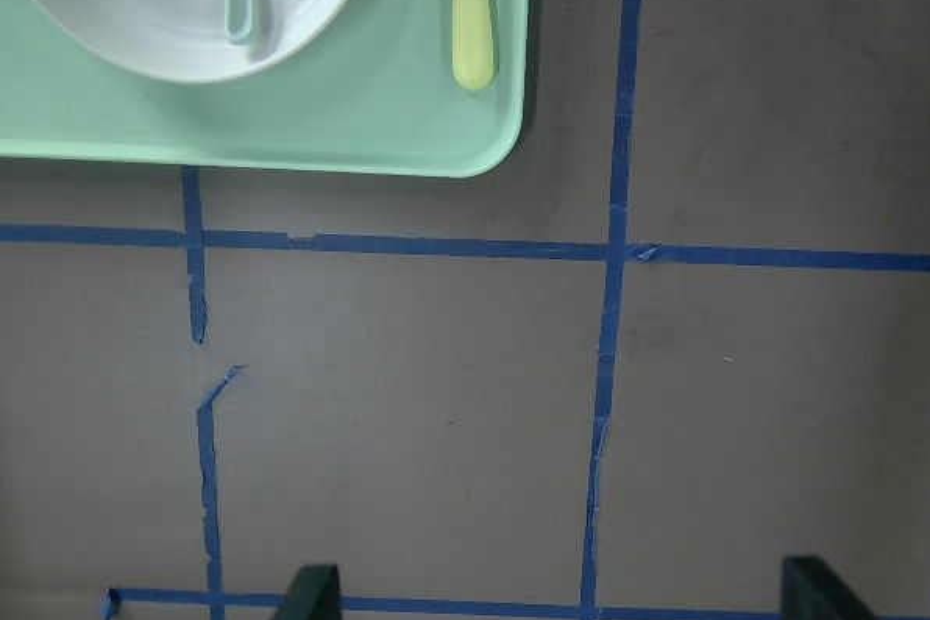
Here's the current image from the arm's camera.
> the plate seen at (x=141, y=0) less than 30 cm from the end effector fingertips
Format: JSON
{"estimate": false}
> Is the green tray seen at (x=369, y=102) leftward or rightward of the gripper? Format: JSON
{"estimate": "left"}
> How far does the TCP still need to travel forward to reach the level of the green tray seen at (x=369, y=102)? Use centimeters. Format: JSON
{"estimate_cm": 25.6}
